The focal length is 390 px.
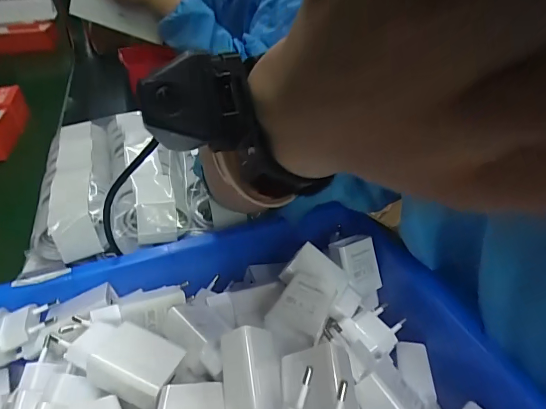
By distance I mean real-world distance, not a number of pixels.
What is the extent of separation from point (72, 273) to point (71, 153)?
0.179m

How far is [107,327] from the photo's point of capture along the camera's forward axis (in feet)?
0.812

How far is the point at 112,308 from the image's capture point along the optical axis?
268mm

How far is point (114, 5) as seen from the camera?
28.81 inches

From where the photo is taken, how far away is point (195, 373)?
253 mm

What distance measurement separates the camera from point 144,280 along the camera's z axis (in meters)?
0.322

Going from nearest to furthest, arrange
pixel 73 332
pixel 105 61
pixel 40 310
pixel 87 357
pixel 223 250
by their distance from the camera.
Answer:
pixel 87 357 → pixel 73 332 → pixel 40 310 → pixel 223 250 → pixel 105 61

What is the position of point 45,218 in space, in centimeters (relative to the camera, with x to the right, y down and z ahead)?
(-20.4, 1.3, 34.8)

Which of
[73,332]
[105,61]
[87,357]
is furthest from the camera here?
[105,61]

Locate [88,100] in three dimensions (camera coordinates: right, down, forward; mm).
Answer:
(-394, -222, 831)

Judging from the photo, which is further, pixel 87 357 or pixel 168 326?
pixel 168 326

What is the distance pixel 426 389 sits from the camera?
10.63 inches

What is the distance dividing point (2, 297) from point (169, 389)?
0.159m

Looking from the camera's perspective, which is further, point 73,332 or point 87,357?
point 73,332

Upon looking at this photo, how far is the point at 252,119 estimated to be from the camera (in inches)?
6.63

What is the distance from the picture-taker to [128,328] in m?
0.245

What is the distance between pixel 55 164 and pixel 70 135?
0.202 feet

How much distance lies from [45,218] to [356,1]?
0.324 meters

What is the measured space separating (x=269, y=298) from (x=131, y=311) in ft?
0.343

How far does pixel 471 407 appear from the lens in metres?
0.263

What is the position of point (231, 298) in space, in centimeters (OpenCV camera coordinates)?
(-3.2, 7.4, 30.3)

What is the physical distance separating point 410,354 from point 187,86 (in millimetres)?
259

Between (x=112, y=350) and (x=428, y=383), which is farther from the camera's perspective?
(x=428, y=383)
